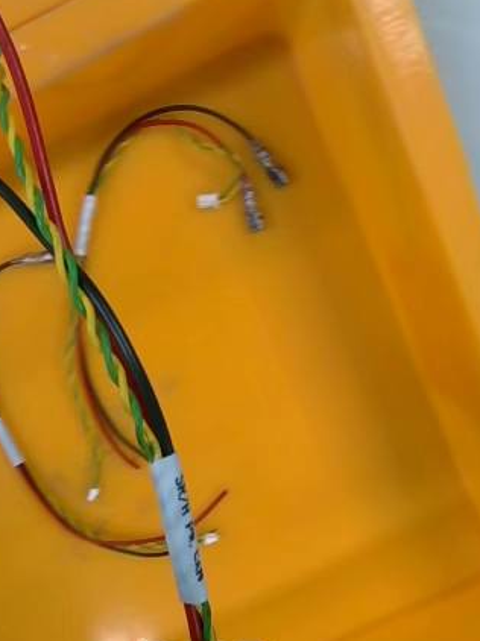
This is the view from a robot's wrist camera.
Is pixel [108, 242] or is pixel [94, 53] the farther one from the camera? -> pixel [108, 242]
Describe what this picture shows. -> Several wire harnesses with red, black, and twisted yellow and green wires are in and above a yellow-orange plastic bin.
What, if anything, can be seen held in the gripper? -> No gripper is visible in the photo, so nothing can be seen held in it.
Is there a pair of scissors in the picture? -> No, there are no scissors.
Let me know the depth of the yellow bin seen at [374, 386]. -> approx. 271 millimetres
What distance is there between the yellow bin seen at [374, 386] and pixel [14, 404]? -> approx. 159 millimetres
